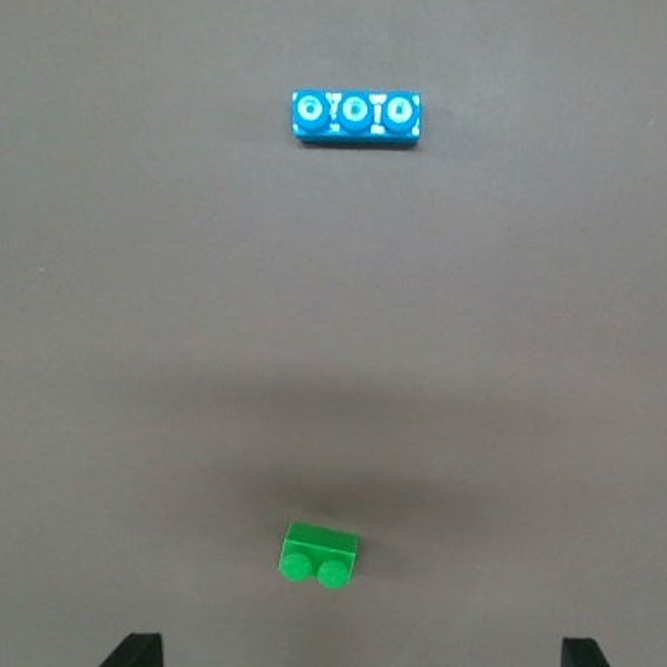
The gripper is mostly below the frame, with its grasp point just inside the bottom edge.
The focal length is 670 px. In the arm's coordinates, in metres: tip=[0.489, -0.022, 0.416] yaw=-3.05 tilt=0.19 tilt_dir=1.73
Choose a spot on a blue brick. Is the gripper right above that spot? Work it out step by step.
Blue brick: at (326, 116)
Spot straight below the gripper: (387, 335)
Error right in the picture ≈ -0.039 m
Error up in the picture ≈ 0.168 m
Picture right, in the arm's axes = (cos(yaw), sin(yaw)) = (cos(-3.05), sin(-3.05)) = (-0.996, -0.091)
Picture up, in the arm's axes = (-sin(yaw), cos(yaw)) = (0.091, -0.996)
Move = error right · picture right + error up · picture up = -0.039 · (-0.996, -0.091) + 0.168 · (0.091, -0.996) = (0.054, -0.164) m
Target = tip + move = (0.489, -0.022) + (0.054, -0.164) = (0.543, -0.186) m
Distance to move = √(0.054² + (-0.164)²) = 0.173 m
Lined up (within 0.02 m)? 0.173 ≥ 0.02, so no
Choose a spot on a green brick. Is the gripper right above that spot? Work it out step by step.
Green brick: at (319, 553)
Spot straight below the gripper: (387, 335)
Error right in the picture ≈ -0.063 m
Error up in the picture ≈ -0.184 m
Picture right, in the arm's axes = (cos(yaw), sin(yaw)) = (cos(-3.05), sin(-3.05)) = (-0.996, -0.091)
Picture up, in the arm's axes = (-sin(yaw), cos(yaw)) = (0.091, -0.996)
Move = error right · picture right + error up · picture up = -0.063 · (-0.996, -0.091) + (-0.184) · (0.091, -0.996) = (0.046, 0.189) m
Target = tip + move = (0.489, -0.022) + (0.046, 0.189) = (0.535, 0.167) m
Distance to move = √(0.046² + 0.189²) = 0.195 m
Lined up (within 0.02 m)? 0.195 ≥ 0.02, so no
